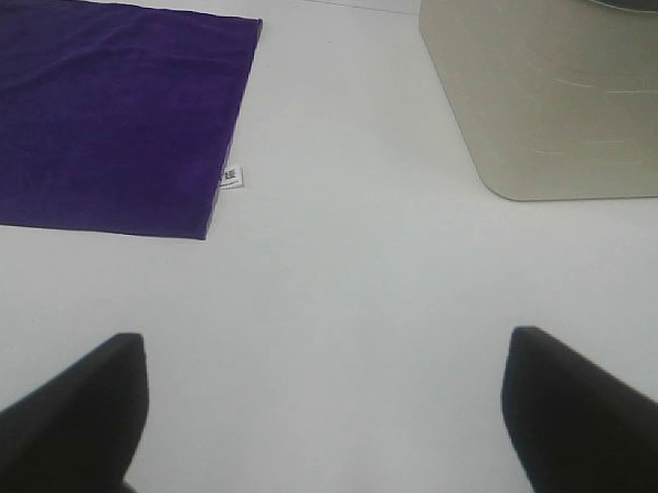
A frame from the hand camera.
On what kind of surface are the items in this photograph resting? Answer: They are resting on a plain, smooth, pale surface.
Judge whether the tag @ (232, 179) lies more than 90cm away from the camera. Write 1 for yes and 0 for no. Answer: 0
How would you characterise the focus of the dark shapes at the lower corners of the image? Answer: Blurred and out of focus
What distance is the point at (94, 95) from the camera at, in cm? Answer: 52.3cm
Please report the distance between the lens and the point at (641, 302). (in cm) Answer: 42.7cm
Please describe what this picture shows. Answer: The picture shows a dark purple cloth with a small label at its edge on a pale surface, a beige object at the upper right, and two dark, blurred gripper fingers at the lower corners.
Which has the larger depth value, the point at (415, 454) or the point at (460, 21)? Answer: the point at (460, 21)
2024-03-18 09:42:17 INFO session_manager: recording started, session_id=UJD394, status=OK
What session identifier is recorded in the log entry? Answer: UJD394
